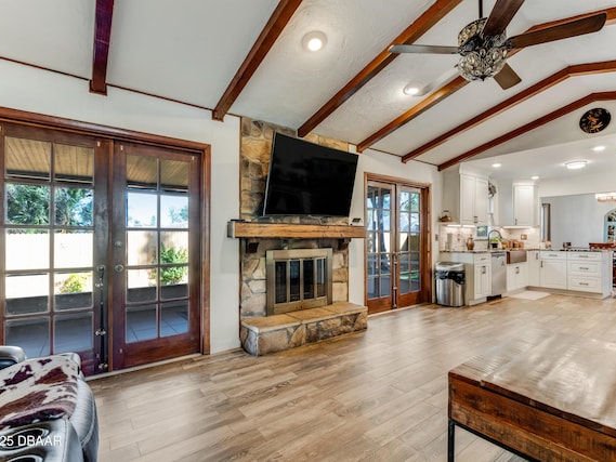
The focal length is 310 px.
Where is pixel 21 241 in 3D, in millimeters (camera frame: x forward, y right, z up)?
(2594, -2277, -88)

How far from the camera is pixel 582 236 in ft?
29.0

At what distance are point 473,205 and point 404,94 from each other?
11.0 ft

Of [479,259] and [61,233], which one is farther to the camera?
[479,259]

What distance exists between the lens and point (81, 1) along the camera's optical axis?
2129 millimetres

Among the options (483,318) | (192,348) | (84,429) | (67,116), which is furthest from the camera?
(483,318)

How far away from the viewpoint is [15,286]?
2.58m

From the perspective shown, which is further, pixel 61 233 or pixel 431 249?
pixel 431 249

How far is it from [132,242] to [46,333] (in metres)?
0.96

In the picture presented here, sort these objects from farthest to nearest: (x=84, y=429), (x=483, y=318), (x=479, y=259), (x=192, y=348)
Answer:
(x=479, y=259) → (x=483, y=318) → (x=192, y=348) → (x=84, y=429)

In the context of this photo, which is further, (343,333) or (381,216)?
(381,216)

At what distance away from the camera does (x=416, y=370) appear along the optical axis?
9.31 feet

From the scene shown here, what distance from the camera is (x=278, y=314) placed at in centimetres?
379

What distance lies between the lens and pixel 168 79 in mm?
2892

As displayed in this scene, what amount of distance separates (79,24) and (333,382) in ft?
10.9

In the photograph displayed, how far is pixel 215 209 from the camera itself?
3.36 m

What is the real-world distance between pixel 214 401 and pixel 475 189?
5.82 m

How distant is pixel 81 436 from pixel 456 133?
5.13 m

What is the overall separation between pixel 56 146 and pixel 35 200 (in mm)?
481

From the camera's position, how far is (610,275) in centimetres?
602

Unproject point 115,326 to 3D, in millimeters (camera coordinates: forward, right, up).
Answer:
(2935, -1750, -871)

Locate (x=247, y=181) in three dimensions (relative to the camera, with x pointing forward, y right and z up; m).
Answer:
(3.58, -0.68, 0.56)

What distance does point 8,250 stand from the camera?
255cm
